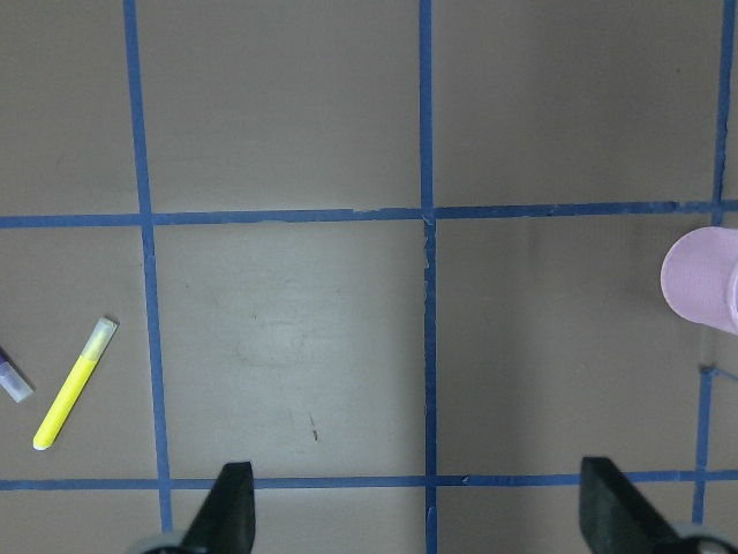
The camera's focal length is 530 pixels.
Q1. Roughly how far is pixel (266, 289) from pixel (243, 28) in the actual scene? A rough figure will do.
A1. 0.21 meters

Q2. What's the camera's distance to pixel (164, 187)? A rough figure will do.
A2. 0.45 meters

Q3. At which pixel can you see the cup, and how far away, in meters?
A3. (702, 277), 0.39 meters

